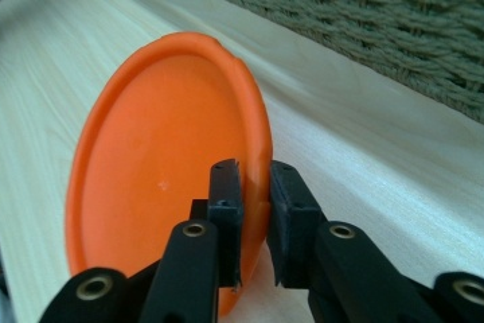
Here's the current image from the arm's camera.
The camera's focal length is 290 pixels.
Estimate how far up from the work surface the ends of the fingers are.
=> I'd estimate 0.043 metres.
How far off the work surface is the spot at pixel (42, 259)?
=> Its height is 0.000 metres.
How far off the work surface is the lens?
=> It's 0.143 metres up.
